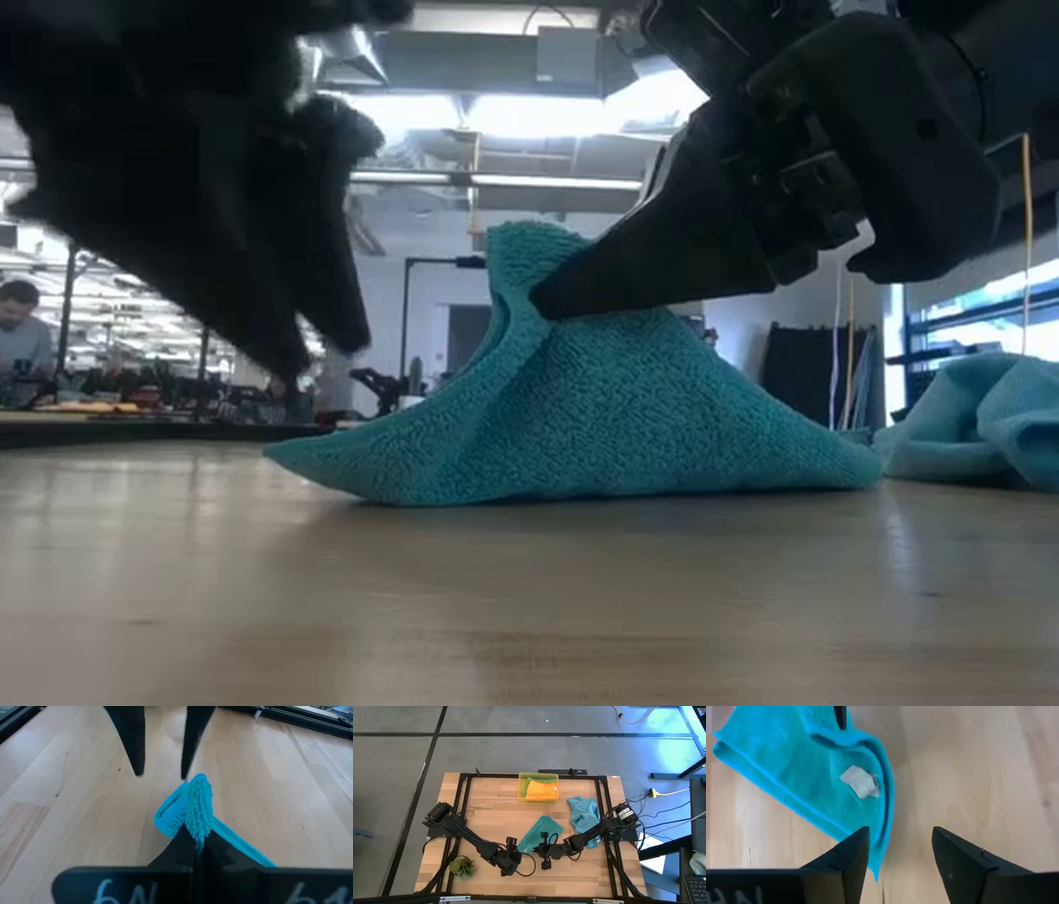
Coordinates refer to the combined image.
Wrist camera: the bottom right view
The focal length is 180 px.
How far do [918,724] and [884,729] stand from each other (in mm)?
34

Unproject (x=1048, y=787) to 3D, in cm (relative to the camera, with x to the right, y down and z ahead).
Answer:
(12.4, -1.4, 13.3)

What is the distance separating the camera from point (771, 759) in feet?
0.71

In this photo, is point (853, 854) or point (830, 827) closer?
point (853, 854)

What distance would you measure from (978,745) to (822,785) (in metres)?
0.15

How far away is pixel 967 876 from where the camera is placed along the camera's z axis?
6.7 centimetres

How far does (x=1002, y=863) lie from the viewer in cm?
6.5

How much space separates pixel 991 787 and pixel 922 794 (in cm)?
5.5

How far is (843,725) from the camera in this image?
0.342 ft

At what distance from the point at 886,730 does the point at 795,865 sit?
17.3 centimetres

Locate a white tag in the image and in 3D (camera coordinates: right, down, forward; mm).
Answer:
[860, 782], at (-21, -21, 157)

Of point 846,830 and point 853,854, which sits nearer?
point 853,854

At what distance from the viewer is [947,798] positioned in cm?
15.4

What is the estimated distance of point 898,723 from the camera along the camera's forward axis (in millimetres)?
176

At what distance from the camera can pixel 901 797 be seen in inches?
6.54

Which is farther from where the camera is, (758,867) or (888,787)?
(758,867)

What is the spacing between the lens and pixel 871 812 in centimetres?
16.4

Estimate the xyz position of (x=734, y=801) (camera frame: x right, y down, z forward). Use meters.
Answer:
(-0.197, -0.008, 0.233)
